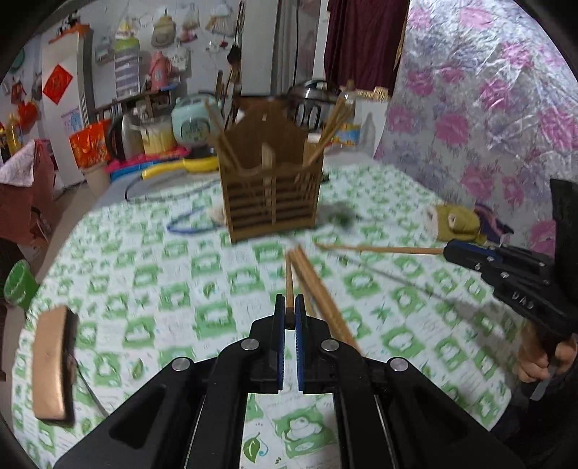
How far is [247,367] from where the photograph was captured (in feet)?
0.225

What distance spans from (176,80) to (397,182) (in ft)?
7.018

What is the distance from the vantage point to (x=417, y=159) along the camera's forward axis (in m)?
0.629

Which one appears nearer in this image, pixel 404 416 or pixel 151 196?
pixel 404 416

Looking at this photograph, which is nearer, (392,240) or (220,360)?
(220,360)

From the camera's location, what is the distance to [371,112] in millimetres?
786

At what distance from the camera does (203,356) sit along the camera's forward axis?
192mm

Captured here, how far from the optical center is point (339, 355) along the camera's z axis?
72 mm

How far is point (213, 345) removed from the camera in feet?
0.669

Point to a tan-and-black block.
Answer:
[54, 364]

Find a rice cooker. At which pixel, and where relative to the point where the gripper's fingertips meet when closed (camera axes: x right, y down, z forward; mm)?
[192,126], offset (-363, -477, 551)

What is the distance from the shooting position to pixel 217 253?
1.033 ft

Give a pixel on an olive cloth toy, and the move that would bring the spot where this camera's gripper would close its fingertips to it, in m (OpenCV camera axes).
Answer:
[455,222], offset (0.310, -0.079, 0.199)

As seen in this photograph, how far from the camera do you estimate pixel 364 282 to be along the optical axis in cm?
28.0

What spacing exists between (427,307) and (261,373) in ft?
0.864

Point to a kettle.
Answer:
(123,137)

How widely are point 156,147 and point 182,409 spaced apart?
986 mm

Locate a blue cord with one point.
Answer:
(185, 231)

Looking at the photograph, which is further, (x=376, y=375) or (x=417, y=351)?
(x=417, y=351)

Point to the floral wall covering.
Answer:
(488, 108)

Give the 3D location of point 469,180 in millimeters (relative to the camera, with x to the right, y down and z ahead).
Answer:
(509, -186, 456)

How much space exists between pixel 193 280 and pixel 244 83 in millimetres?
2206

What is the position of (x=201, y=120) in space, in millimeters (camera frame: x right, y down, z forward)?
(-326, -464, 681)
